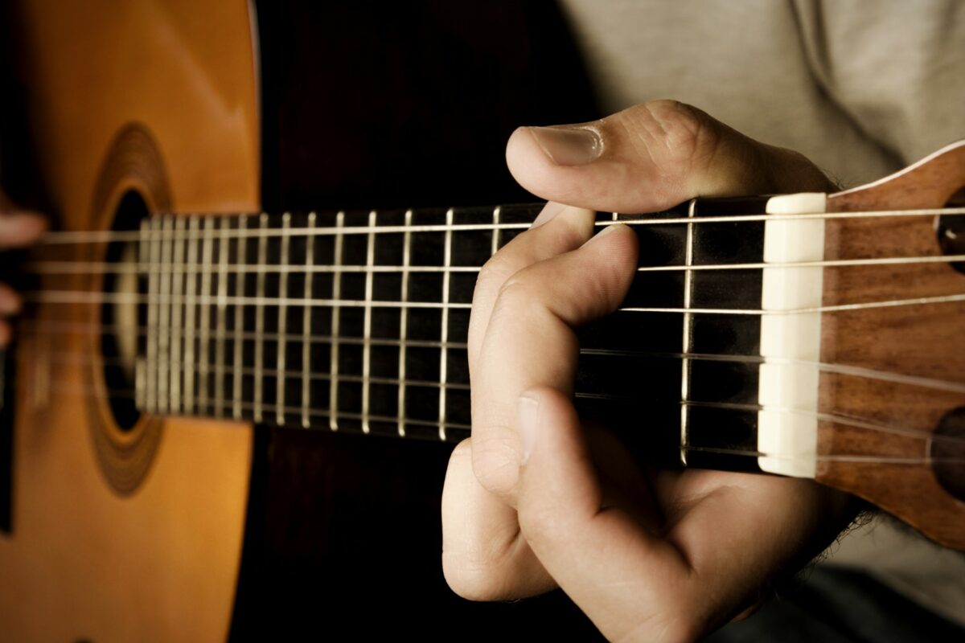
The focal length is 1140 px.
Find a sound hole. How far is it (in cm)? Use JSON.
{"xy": [124, 314], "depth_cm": 40.0}
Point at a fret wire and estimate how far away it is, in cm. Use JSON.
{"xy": [686, 332], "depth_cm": 22.5}
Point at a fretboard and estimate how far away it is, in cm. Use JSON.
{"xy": [411, 325], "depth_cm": 28.0}
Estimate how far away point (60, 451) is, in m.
0.42
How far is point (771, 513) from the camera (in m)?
0.23
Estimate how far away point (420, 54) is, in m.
0.33
